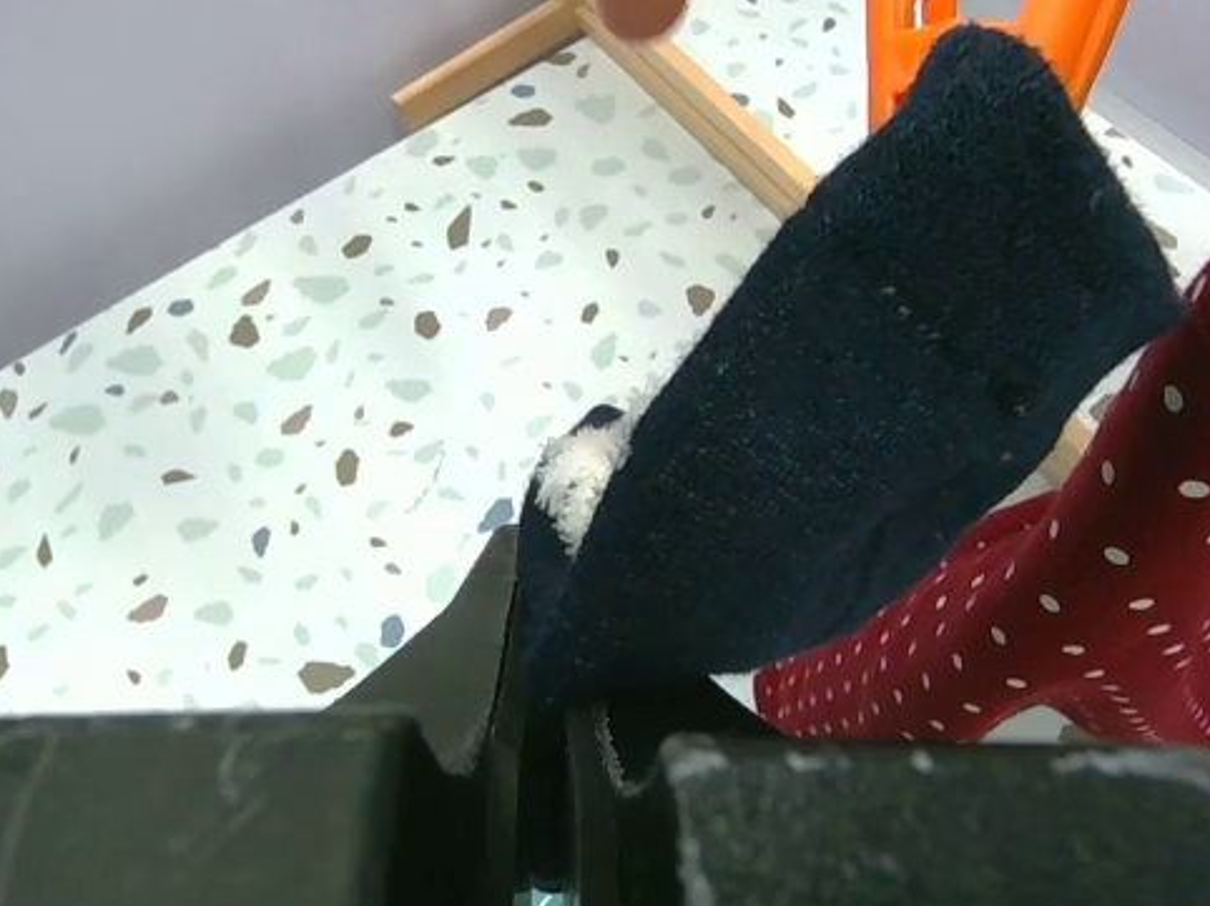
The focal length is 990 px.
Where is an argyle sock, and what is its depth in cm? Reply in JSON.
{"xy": [899, 355], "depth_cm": 7.5}
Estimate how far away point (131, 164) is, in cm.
57.1
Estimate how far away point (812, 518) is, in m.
0.079
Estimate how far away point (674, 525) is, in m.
0.077
